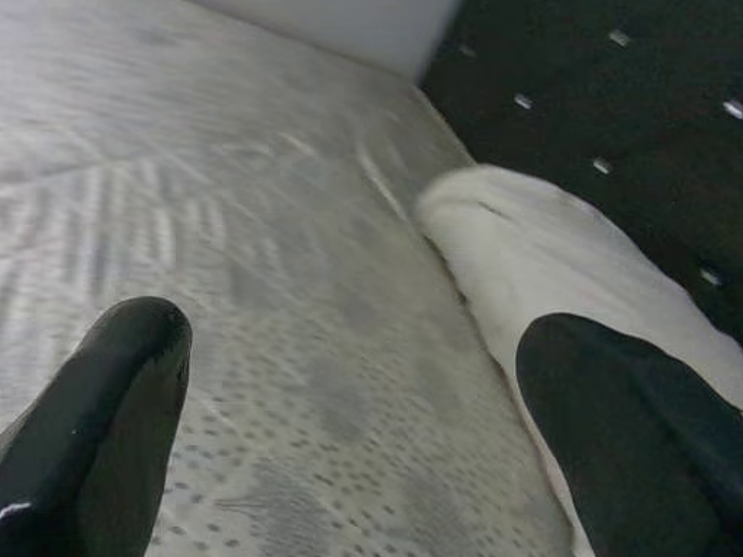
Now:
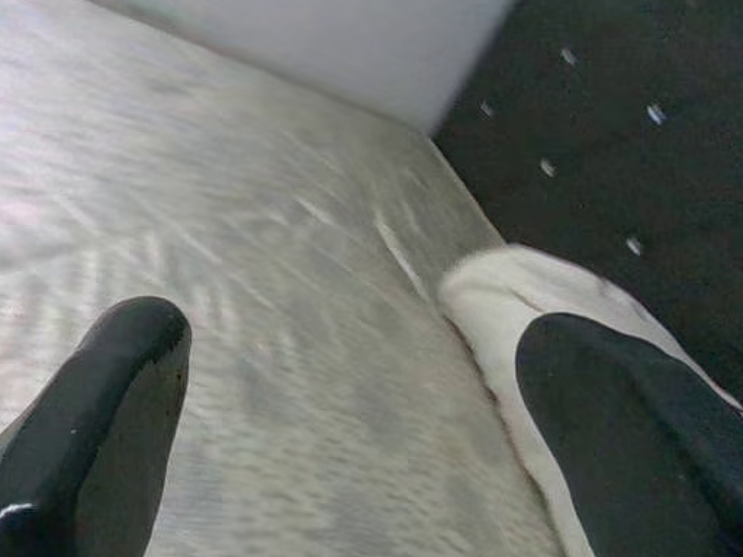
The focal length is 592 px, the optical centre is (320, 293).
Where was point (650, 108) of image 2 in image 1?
[613, 32]
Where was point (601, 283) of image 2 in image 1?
[564, 194]
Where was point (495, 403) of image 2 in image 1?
[465, 303]
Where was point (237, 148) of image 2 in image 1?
[225, 91]
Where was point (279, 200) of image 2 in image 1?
[265, 135]
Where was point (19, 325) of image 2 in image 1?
[32, 224]
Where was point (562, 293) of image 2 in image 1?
[526, 203]
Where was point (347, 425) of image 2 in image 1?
[325, 312]
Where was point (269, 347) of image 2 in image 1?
[254, 250]
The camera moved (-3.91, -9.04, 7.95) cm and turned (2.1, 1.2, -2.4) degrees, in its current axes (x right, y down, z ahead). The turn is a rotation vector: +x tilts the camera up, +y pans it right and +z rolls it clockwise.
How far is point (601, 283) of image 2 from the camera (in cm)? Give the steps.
In image 1: (564, 194)
Lens distortion: small
With the camera's turn undone = (564, 194) rotated by (-2.1, -1.2, 2.4) degrees = (552, 227)
Shift in y = 227 - 283 = -56 px
Pixels from centre = 227 - 293 = -66 px
Depth = (focal length * move down - pixels from centre * move ahead) / shift = (592 * (-9.04) - (-66) * 7.95) / (-56) = (-5351.68 - (-524.7)) / (-56) = -4826.98 / (-56) = 86.2 cm
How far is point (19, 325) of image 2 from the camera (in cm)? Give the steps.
In image 1: (32, 224)
Lens distortion: small
With the camera's turn undone = (32, 224) rotated by (-2.1, -1.2, 2.4) degrees = (20, 233)
Shift in y = 233 - 325 = -92 px
Pixels from centre = 233 - 293 = -60 px
Depth = (focal length * move down - pixels from centre * move ahead) / shift = (592 * (-9.04) - (-60) * 7.95) / (-92) = (-5351.68 - (-477)) / (-92) = -4874.68 / (-92) = 53.0 cm
